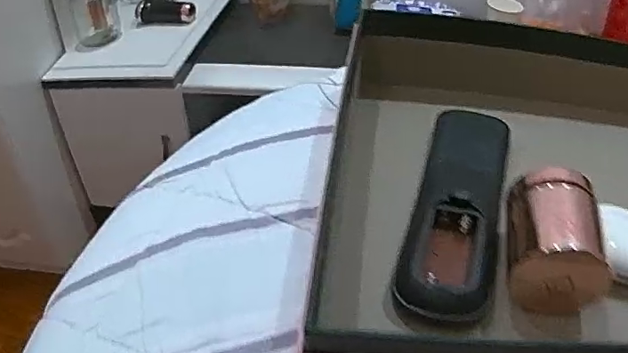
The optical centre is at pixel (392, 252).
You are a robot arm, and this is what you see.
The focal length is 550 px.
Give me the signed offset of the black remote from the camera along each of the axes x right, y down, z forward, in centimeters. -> 3.4, -1.2, 26.4
